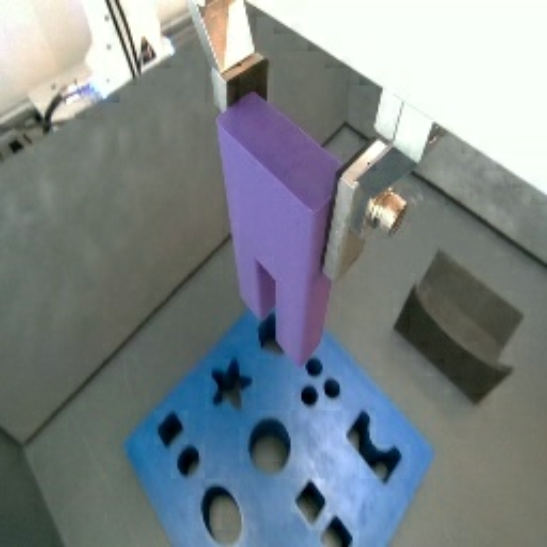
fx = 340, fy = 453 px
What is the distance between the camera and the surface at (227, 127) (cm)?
Around 14.1 cm
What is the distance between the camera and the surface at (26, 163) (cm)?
Around 37.7 cm
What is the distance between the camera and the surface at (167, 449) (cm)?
Around 34.1 cm
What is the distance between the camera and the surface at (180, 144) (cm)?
Around 47.2 cm
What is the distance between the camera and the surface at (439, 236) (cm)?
Around 52.9 cm
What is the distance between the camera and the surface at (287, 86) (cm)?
Around 55.8 cm
